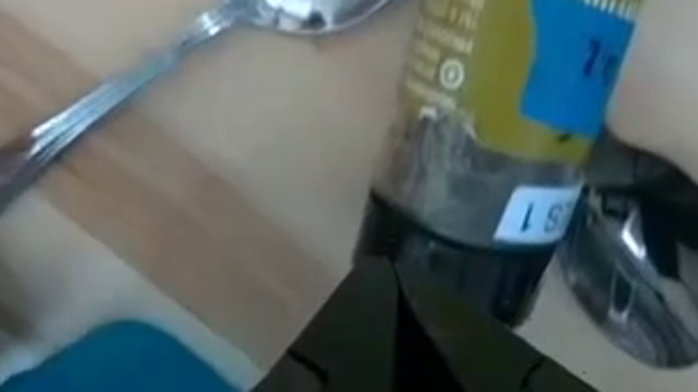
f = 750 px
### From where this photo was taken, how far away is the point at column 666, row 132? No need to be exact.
It's 19 centimetres away.

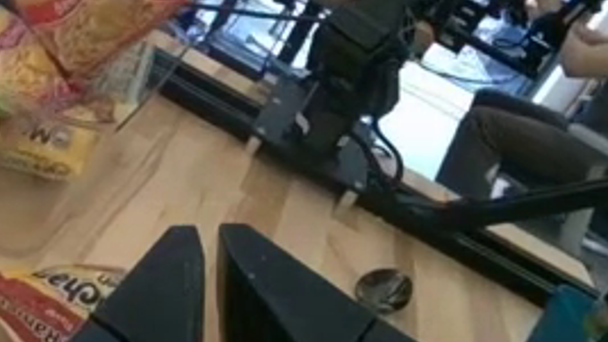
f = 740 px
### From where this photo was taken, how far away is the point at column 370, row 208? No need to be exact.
It's 77 centimetres away.

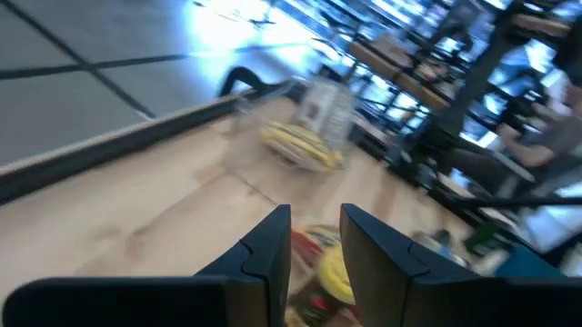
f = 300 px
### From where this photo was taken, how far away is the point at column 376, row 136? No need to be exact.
It's 82 centimetres away.

